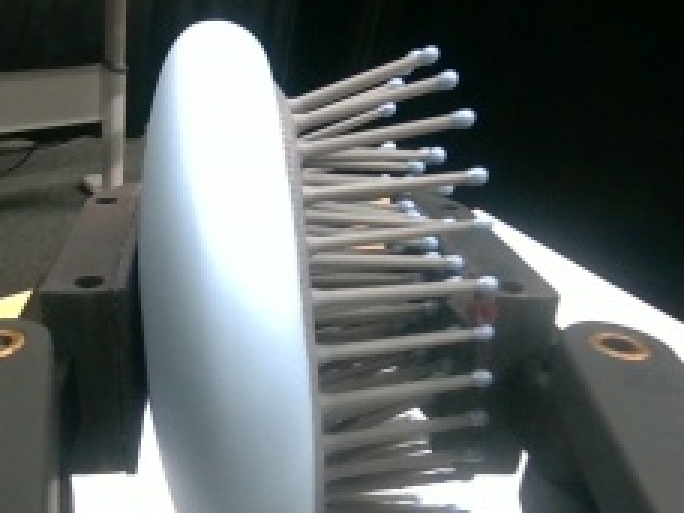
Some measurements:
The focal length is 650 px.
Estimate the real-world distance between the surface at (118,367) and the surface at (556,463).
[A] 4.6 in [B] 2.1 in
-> B
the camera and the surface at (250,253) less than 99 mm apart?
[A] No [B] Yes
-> B
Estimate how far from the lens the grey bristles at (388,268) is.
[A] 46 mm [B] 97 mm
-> B
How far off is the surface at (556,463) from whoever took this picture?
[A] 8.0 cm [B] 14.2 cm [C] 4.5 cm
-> A
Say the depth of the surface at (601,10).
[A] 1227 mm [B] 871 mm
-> A
